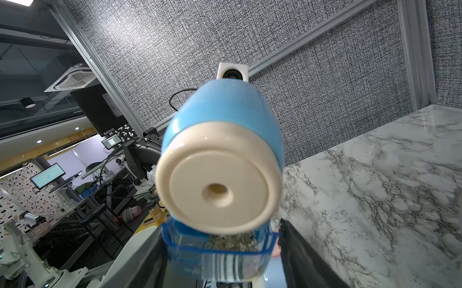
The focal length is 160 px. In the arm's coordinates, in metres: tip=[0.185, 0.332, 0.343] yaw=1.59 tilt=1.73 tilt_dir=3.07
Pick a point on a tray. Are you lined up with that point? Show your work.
Tray: at (218, 259)
Going straight down, the gripper lands: below the picture
Offset right in the picture ≈ -0.003 m
Offset up in the picture ≈ -0.016 m (as if seen from straight overhead; perspective puts the point's pixel above the landing spot)
Picture right, in the arm's axes = (cos(yaw), sin(yaw)) = (cos(1.59), sin(1.59)) = (-0.019, 1.000)
Picture up, in the arm's axes = (-sin(yaw), cos(yaw)) = (-1.000, -0.019)
Move = offset right * picture right + offset up * picture up = -0.003 * (-0.019, 1.000) + (-0.016) * (-1.000, -0.019) = (0.016, -0.003) m
Goal = tip + move = (0.185, 0.332) + (0.016, -0.003) = (0.201, 0.329) m
Length of the move = sqrt(0.016^2 + (-0.003)^2) = 0.016 m
Lined up (within 0.02 m)? 0.016 < 0.02, so yes
